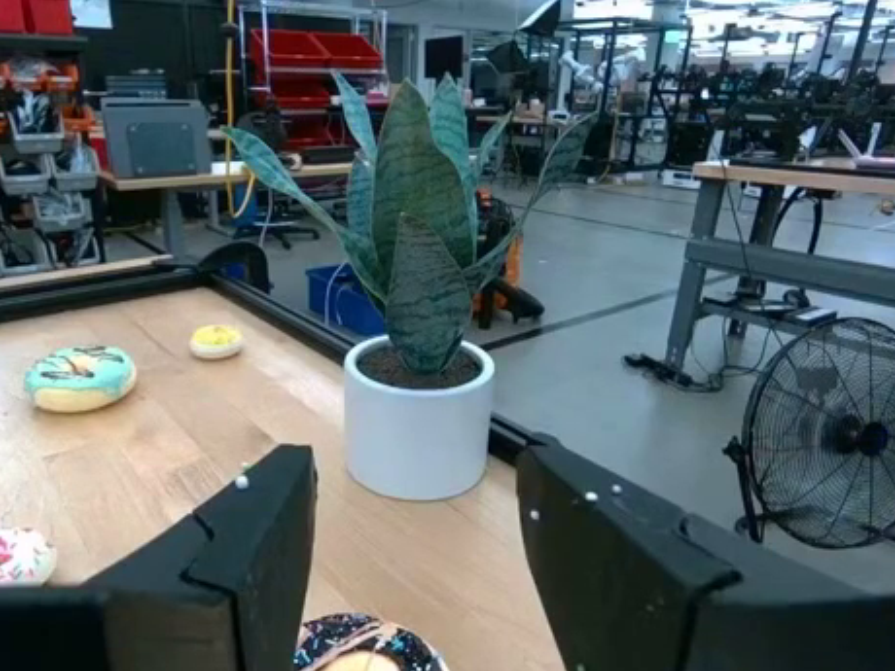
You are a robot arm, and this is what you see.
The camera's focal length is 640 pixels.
In the wrist camera image, does the chocolate donut at pixel (362, 658) need to be moved right or left to be at the cream-iced donut at pixel (8, 559)?
A. right
B. left
Answer: B.
Looking at this image, is the green donut at pixel (82, 378) narrow enough for a gripper whose fingers open to 2 inches?
A. No
B. Yes
Answer: A.
Keeping the chocolate donut at pixel (362, 658) where it is, which way must the green donut at pixel (82, 378) be moved to reach it, right or left?
A. right
B. left
Answer: A.
Tell me whether the green donut at pixel (82, 378) has to head closer to the camera or farther from the camera to reach the chocolate donut at pixel (362, 658).
A. closer
B. farther
Answer: A.
To drag the chocolate donut at pixel (362, 658) across to the green donut at pixel (82, 378), does it go up or down in the image?
A. up
B. down
Answer: A.
Destination is the green donut at pixel (82, 378). Moving the cream-iced donut at pixel (8, 559) there: closer to the camera or farther from the camera?
A. farther
B. closer
Answer: A.
